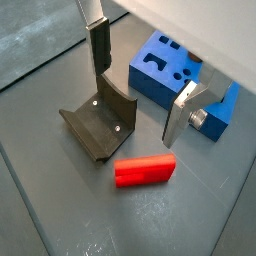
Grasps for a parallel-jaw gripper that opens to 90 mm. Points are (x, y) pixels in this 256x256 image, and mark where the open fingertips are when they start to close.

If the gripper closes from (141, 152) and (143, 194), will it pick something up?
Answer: Yes

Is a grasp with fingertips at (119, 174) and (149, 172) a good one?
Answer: No

